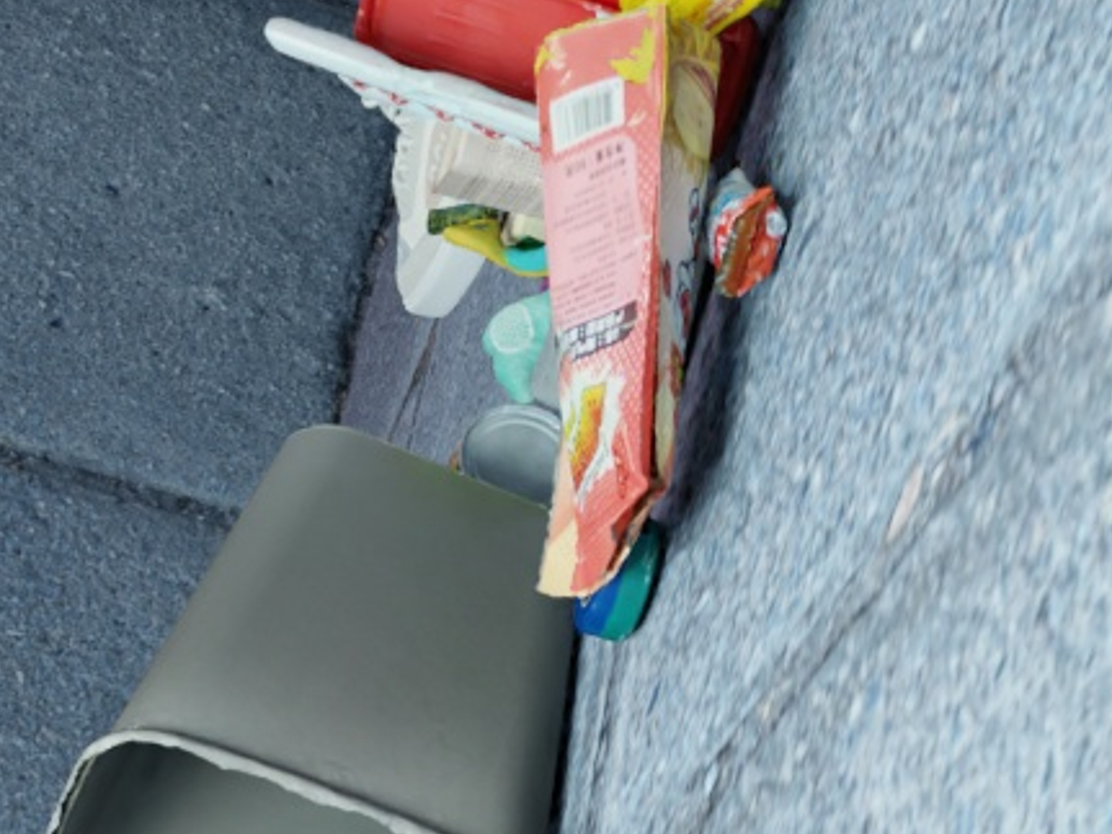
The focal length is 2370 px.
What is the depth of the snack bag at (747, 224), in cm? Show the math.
Edges: (746, 173), (720, 294)
Physical span: about 4.7 cm
Span in pixels = sqrt((746 - 720)^2 + (294 - 173)^2) = 124 px
Distance from the camera = focal length * physical span / span in pixels = 2370 * 4.7 / 124 = 89.8 cm
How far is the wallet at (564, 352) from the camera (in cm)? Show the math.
Edges: (529, 372), (703, 329)
Physical span: about 7.9 cm
Span in pixels = sqrt((703 - 529)^2 + (372 - 329)^2) = 179 px
Distance from the camera = focal length * physical span / span in pixels = 2370 * 7.9 / 179 = 104.6 cm
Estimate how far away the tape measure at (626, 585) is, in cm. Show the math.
Edges: (667, 531), (579, 632)
Physical span: about 5.3 cm
Span in pixels = sqrt((667 - 579)^2 + (632 - 531)^2) = 134 px
Distance from the camera = focal length * physical span / span in pixels = 2370 * 5.3 / 134 = 93.7 cm
